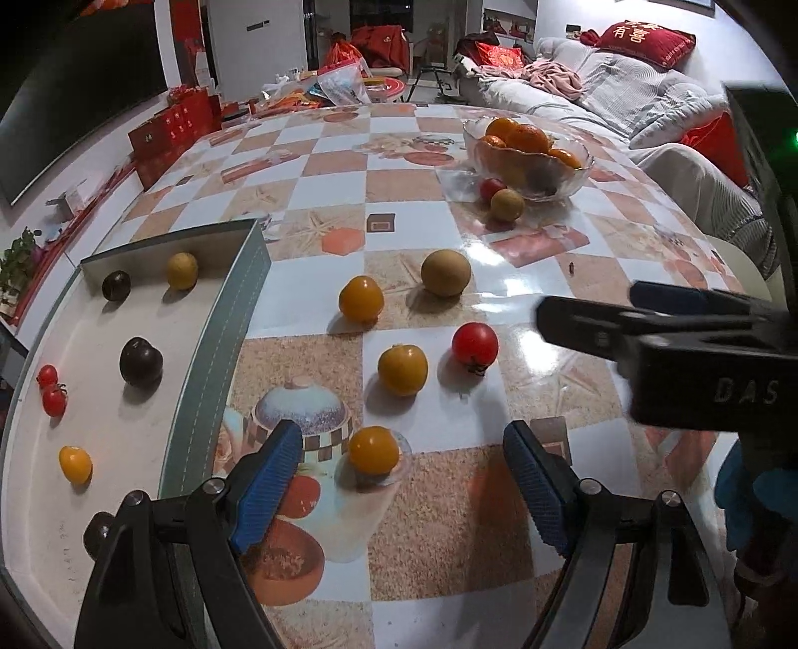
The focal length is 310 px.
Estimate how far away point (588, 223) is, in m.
0.223
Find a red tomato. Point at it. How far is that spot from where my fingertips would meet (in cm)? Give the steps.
Where the fingertips would meet: at (401, 421), depth ≈ 13.1 cm
Red tomato: at (475, 343), depth ≈ 13.1 cm
Ahead = object depth - fingertip depth = 13.1 - 13.1 = 0.0 cm
Right of the fingertips ≈ 3.2 cm
Down from the fingertips ≈ -3.4 cm
Distance = sqrt(ahead^2 + right^2 + down^2) = sqrt(0.0^2 + 3.2^2 + (-3.4)^2) = 4.7 cm
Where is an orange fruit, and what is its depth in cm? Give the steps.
Position in the image: (361, 300)
Opposite edges: (348, 318), (376, 282)
Apparent size = sqrt((376 - 348)^2 + (318 - 282)^2) = 46 px
Actual size ≈ 2.2 cm
Depth = focal length * actual size / apparent size = 310 * 2.2 / 46 = 14.8 cm
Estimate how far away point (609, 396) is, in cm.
13.4
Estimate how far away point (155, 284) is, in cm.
17.5
